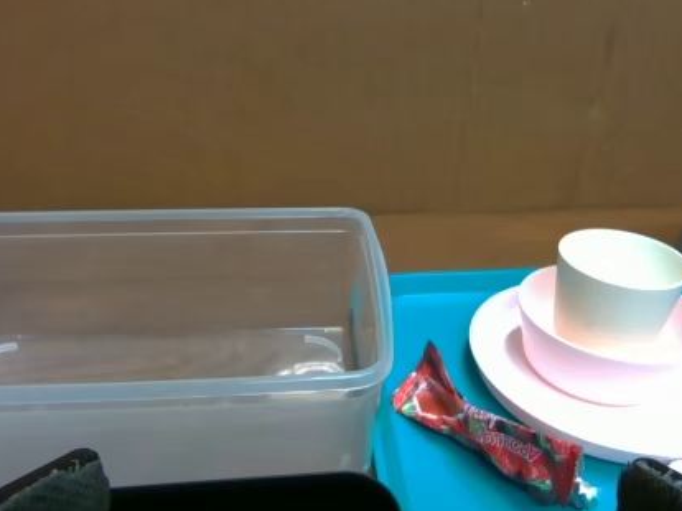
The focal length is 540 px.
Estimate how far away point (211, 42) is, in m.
0.515
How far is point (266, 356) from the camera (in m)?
0.388
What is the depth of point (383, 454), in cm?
30.2
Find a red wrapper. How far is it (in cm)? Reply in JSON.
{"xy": [534, 459], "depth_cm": 27.2}
